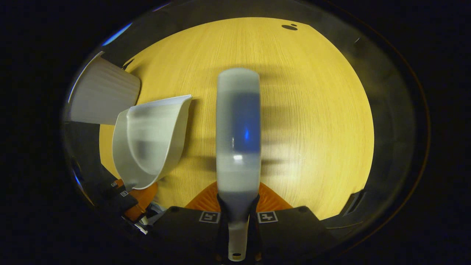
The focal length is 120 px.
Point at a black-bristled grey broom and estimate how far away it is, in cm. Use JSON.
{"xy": [238, 132], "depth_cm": 8.6}
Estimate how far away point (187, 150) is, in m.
0.194
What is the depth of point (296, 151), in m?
0.167
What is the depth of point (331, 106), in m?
0.160
